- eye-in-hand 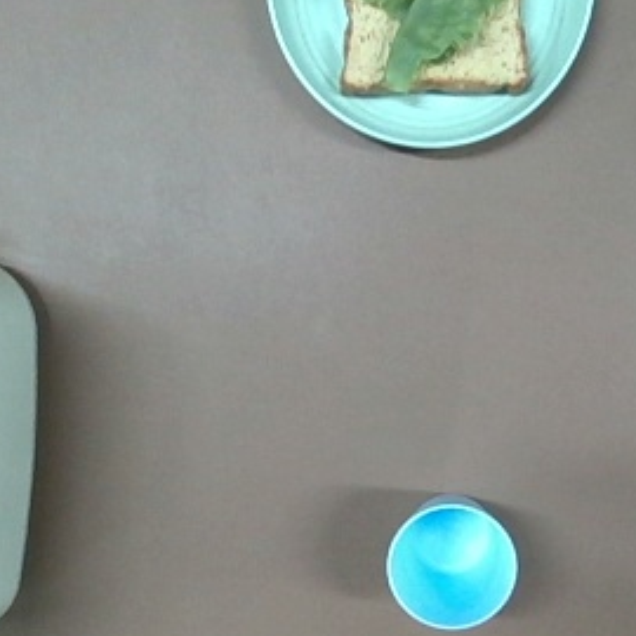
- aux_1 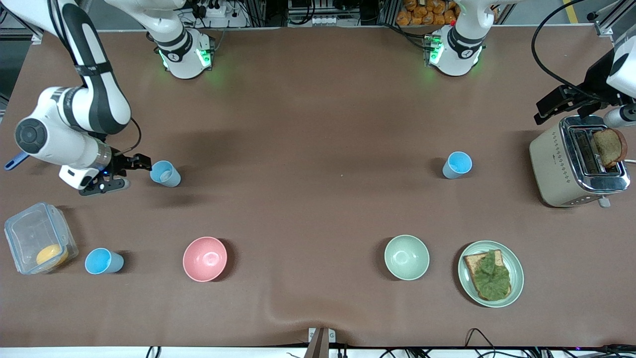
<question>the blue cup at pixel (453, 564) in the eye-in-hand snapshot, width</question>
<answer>approx. 8.2 cm</answer>
